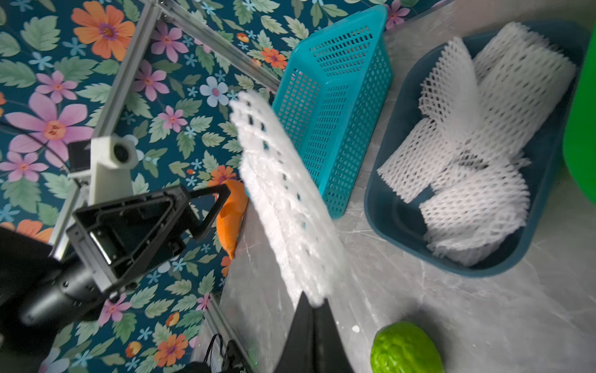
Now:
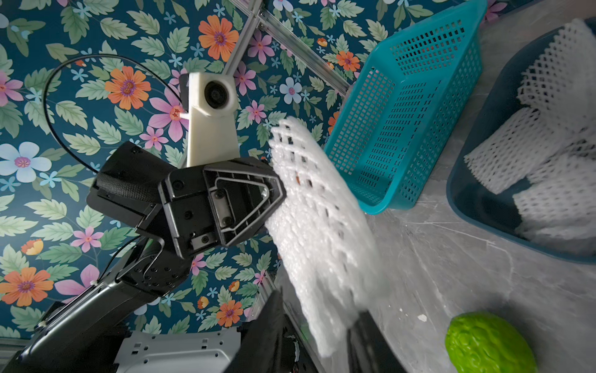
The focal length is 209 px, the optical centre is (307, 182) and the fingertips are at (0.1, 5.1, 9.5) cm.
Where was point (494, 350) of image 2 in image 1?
[408, 367]
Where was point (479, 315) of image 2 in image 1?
[396, 329]
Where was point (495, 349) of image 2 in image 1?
[408, 366]
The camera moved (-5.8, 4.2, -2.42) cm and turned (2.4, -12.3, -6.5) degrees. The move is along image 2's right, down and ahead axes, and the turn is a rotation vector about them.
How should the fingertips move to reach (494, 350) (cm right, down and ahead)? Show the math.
In image 1: (408, 367)
Lens distortion: small
Corrected for the turn = (408, 367) rotated by (-2.4, 12.3, 6.5) degrees = (449, 425)
Shift in y = 425 - 350 = 75 px
Pixels from centre = 425 - 182 = 243 px
Depth = (focal length * move down - pixels from centre * move ahead) / shift = (209 * 4.2 - 243 * (-2.42)) / 75 = (877.8 - (-588.06)) / 75 = 1465.86 / 75 = 19.5 cm
Right of the camera: about 17.5 cm
Down from the camera: about 14.7 cm
Offset = (right, down, depth) - fingertips = (17.5, 14.7, 19.5) - (0.1, 5.1, 9.5) = (17.4, 9.6, 10.0) cm
Between the fingers? no
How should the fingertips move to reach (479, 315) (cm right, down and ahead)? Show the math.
In image 1: (396, 329)
Lens distortion: small
Corrected for the turn = (396, 329) rotated by (-2.4, 12.3, 6.5) degrees = (438, 375)
Shift in y = 375 - 315 = 60 px
Pixels from centre = 375 - 182 = 193 px
Depth = (focal length * move down - pixels from centre * move ahead) / shift = (209 * 4.2 - 193 * (-2.42)) / 60 = (877.8 - (-467.06)) / 60 = 1344.86 / 60 = 22.4 cm
Right of the camera: about 18.5 cm
Down from the camera: about 13.5 cm
Offset = (right, down, depth) - fingertips = (18.5, 13.5, 22.4) - (0.1, 5.1, 9.5) = (18.4, 8.4, 12.9) cm
Between the fingers? no
